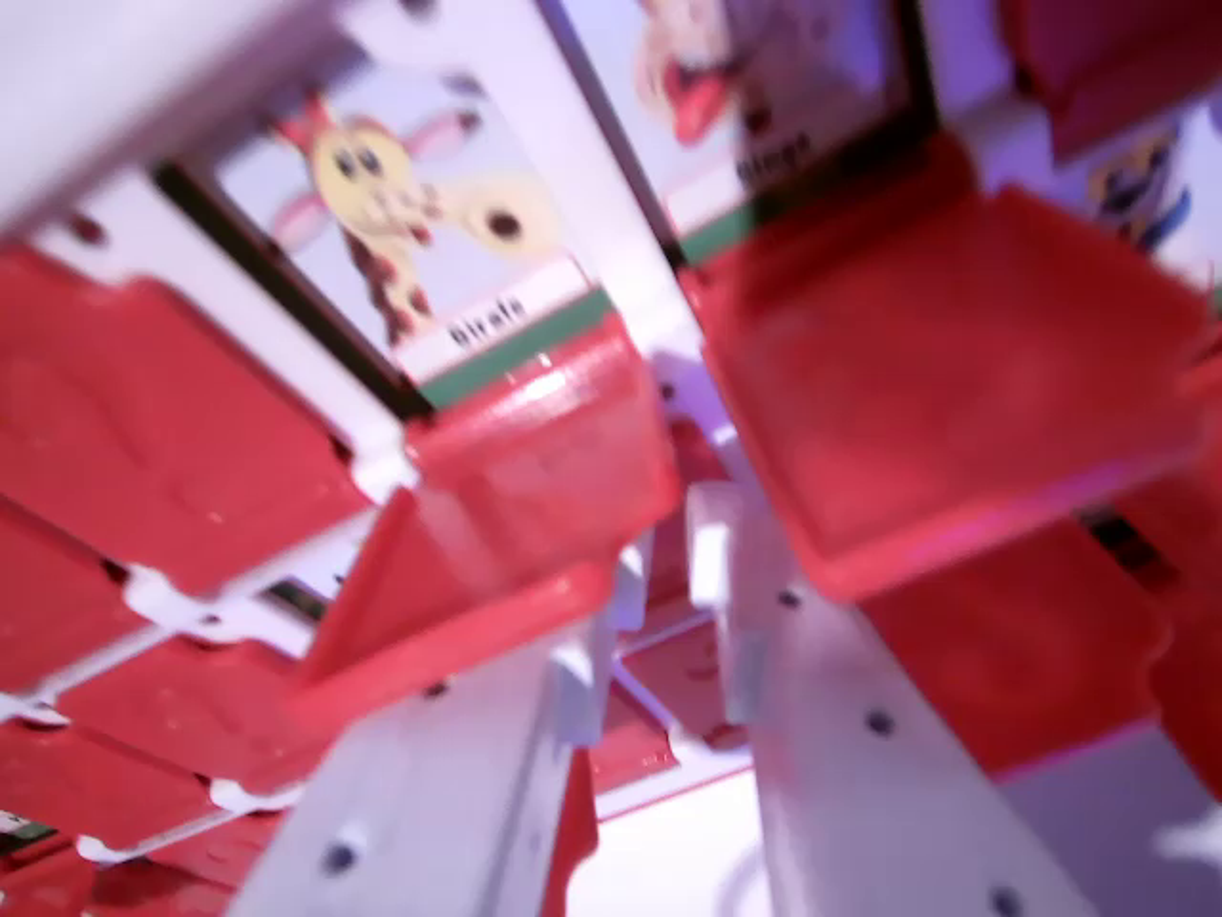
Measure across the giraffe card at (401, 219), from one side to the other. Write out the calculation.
Real span ≈ 2.4 cm
Edge pixels: (313, 289), (512, 132)
Apparent span = √((512 - 313)² + (289 - 132)²) = 253 px
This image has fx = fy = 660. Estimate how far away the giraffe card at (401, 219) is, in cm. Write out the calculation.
Distance from the camera = focal length · real span / apparent span = 660 · 2.4 / 253 = 6.3 cm
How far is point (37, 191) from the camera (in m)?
0.05
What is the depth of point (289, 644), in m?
0.09
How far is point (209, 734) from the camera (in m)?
0.09
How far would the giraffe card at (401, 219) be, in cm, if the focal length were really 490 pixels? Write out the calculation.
Distance from the camera = focal length · real span / apparent span = 490 · 2.4 / 253 = 4.6 cm
